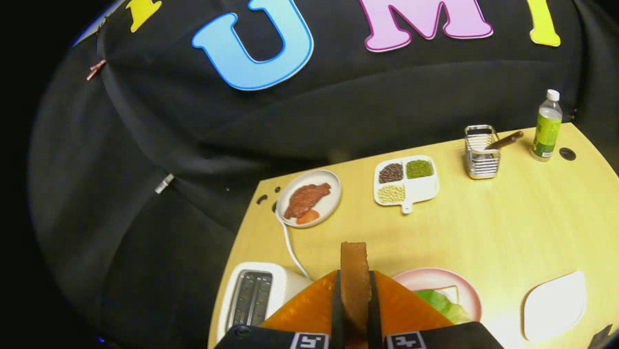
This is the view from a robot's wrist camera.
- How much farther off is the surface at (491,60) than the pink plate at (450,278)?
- approximately 75 mm
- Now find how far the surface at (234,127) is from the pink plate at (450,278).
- approximately 743 mm
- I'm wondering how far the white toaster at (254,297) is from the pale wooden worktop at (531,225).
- approximately 533 mm
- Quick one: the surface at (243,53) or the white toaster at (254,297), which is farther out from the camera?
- the surface at (243,53)
